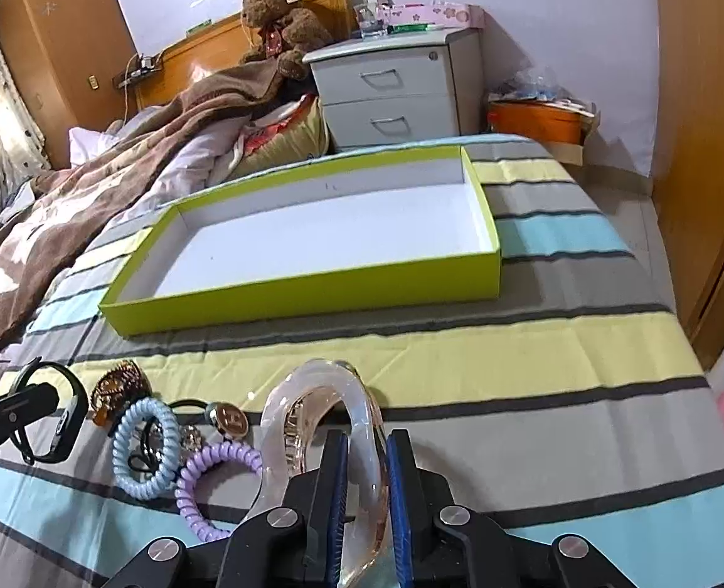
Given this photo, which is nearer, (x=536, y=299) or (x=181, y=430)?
(x=181, y=430)

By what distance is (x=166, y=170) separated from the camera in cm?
74.0

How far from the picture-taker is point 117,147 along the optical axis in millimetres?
1197

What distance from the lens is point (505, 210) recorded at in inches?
10.75

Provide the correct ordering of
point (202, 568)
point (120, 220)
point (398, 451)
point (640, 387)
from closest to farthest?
point (202, 568), point (398, 451), point (640, 387), point (120, 220)

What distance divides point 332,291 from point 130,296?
186mm

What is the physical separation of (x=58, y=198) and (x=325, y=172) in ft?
5.15

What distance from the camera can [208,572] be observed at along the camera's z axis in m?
0.06

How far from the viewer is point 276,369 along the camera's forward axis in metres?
0.20

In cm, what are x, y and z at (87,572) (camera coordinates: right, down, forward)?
(-14.8, 14.0, 12.4)

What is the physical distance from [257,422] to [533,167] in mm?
312

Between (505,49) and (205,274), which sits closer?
(205,274)

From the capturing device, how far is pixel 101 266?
1.253ft

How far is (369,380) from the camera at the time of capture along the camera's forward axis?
0.609ft

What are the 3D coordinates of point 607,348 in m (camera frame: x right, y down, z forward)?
(0.125, 0.024, 0.166)

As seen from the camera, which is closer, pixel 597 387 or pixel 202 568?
pixel 202 568

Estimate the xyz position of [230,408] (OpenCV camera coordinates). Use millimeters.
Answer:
(-66, 56, 179)

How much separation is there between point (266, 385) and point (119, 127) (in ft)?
7.25

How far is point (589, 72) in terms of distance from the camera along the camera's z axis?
97.6cm

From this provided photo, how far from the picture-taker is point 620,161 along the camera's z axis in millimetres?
1120

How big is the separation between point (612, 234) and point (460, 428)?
7.25 inches

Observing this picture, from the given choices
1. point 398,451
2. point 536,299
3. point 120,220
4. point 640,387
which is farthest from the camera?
point 120,220

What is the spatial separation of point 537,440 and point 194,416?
0.17 metres
